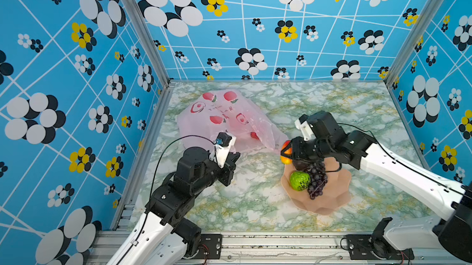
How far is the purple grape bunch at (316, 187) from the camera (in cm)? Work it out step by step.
Opposite edges: (311, 199), (321, 175)
Real size: about 9.3 cm
Size in pixels = sqrt((321 - 311)^2 + (199 - 175)^2) = 26 px
Focal length: about 230 px
Distance from the camera = focal length * real size / size in pixels = 230 * 9.3 / 26 = 82.3 cm
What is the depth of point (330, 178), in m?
0.88
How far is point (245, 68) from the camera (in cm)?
121.9
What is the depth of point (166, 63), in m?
1.19
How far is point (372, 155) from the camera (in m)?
0.52
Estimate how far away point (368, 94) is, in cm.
116.9
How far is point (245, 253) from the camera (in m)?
0.74
